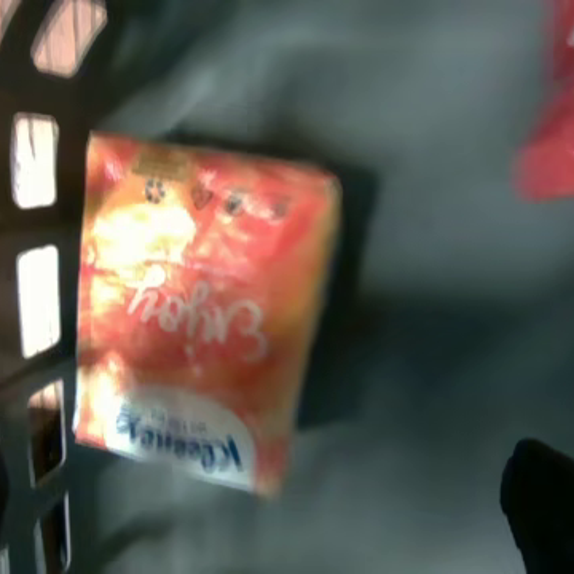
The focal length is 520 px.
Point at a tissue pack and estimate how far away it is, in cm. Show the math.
Location: (200, 303)
Edge pixels: (175, 463), (221, 150)
Size in pixels = √((221 - 175)² + (463 - 150)²) = 316 px
Physical size ≈ 6.7 cm
Depth = focal length × physical size / size in pixels = 520 × 6.7 / 316 = 11.0 cm
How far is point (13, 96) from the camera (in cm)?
10.0
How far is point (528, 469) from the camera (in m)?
0.09
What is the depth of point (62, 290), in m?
0.13
